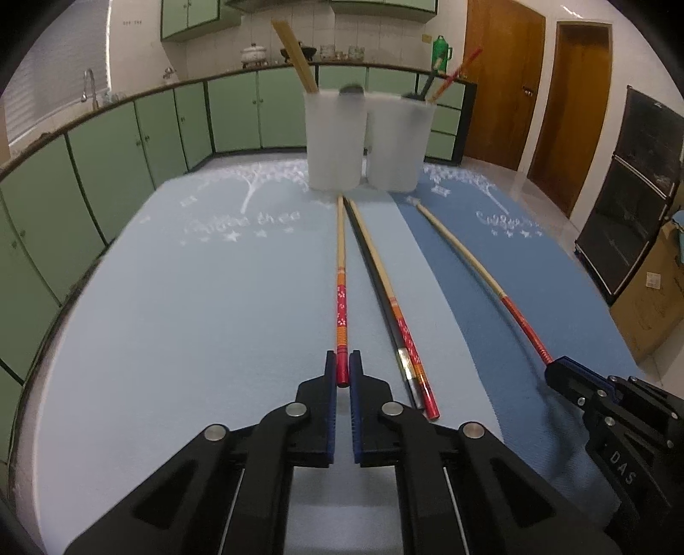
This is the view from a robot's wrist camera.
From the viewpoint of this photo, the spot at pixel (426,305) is 19 centimeters away.
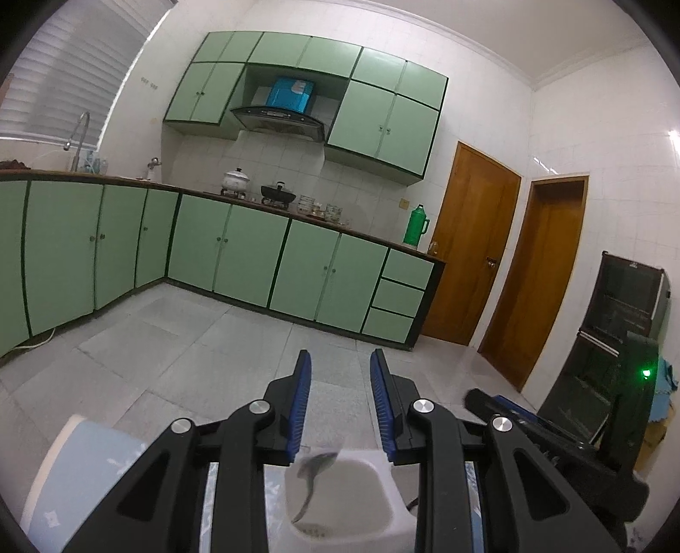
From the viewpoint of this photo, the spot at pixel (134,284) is 141 centimeters away.
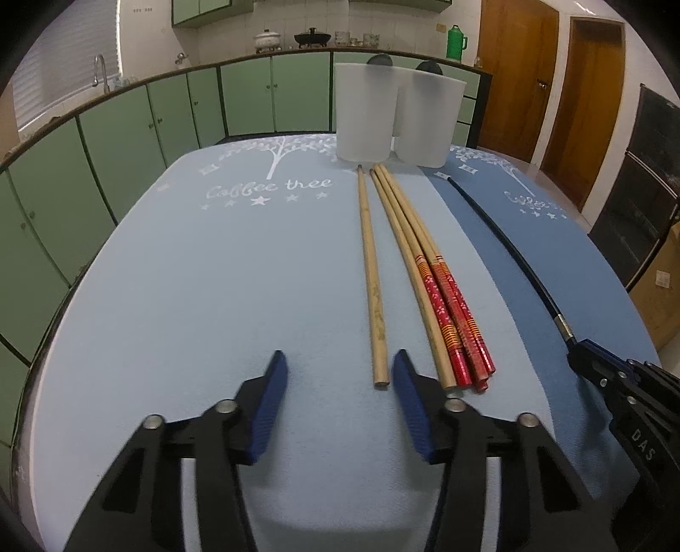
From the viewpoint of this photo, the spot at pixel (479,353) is 12 centimeters away.
